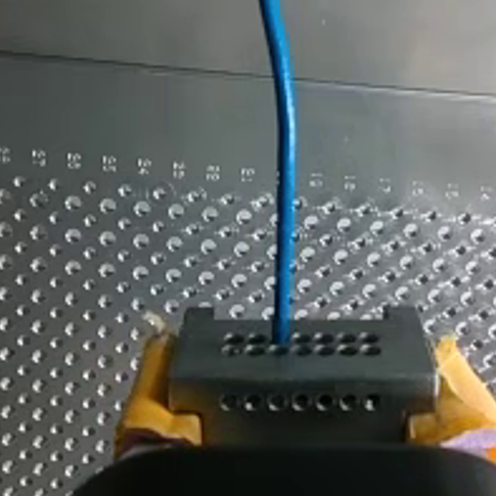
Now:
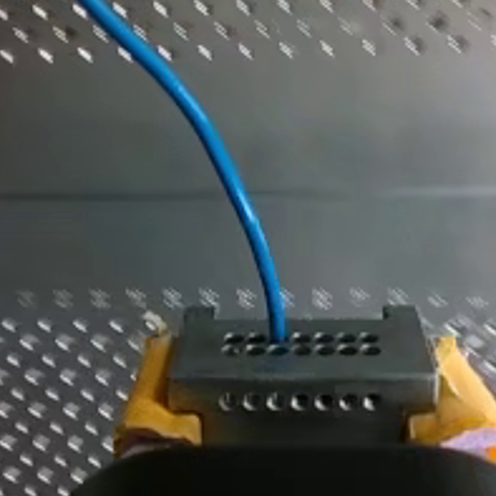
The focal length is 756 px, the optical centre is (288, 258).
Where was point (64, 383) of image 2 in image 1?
out of view
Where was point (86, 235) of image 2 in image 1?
out of view
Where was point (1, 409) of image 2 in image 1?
out of view
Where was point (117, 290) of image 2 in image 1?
[22, 149]
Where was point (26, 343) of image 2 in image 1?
out of view
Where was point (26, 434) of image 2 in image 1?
out of view
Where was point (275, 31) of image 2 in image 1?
out of view
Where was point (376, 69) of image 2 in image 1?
out of view
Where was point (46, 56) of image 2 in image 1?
out of view
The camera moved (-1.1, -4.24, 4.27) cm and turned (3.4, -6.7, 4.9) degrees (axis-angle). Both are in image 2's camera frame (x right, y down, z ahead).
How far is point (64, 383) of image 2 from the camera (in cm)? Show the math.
In image 1: out of view, so can't triangulate
Depth ≈ 42.2 cm
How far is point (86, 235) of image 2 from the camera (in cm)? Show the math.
In image 1: out of view, so can't triangulate
Depth ≈ 40.0 cm
